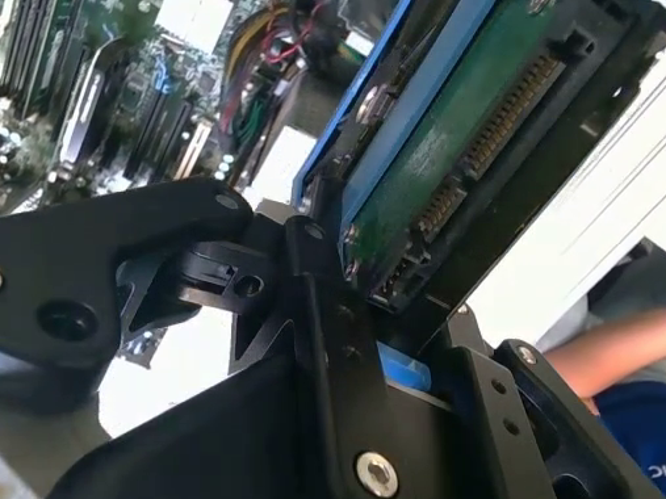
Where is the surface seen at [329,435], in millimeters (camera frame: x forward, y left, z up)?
(69, 0, -24)

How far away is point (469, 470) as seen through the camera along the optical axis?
0.273ft

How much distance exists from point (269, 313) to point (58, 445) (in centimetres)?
4.6

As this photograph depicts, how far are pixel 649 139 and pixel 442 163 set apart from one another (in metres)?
0.448

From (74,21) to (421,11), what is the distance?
0.339 meters

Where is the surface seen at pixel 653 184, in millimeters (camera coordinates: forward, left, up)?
(484, -305, 62)

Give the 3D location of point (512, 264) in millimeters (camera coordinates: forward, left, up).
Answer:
(535, -186, -16)

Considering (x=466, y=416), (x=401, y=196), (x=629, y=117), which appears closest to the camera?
(x=466, y=416)

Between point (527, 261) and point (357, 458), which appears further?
point (527, 261)

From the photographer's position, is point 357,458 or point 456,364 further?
point 456,364

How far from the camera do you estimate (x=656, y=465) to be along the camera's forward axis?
0.738 meters

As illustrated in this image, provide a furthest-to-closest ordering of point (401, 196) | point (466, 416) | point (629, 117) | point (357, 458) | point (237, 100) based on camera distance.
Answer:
point (629, 117), point (237, 100), point (401, 196), point (466, 416), point (357, 458)

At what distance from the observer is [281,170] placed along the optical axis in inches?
11.44

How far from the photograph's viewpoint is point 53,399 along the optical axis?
0.067m

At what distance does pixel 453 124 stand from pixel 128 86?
374mm

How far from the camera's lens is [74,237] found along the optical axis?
8.2 centimetres

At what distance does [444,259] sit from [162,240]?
0.179ft

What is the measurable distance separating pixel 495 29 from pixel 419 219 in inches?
1.62

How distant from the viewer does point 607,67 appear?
0.280 feet

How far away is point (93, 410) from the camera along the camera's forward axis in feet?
0.236

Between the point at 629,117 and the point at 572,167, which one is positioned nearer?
the point at 572,167

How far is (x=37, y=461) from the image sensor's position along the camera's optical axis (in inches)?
2.49

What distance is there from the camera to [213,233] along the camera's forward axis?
103 millimetres
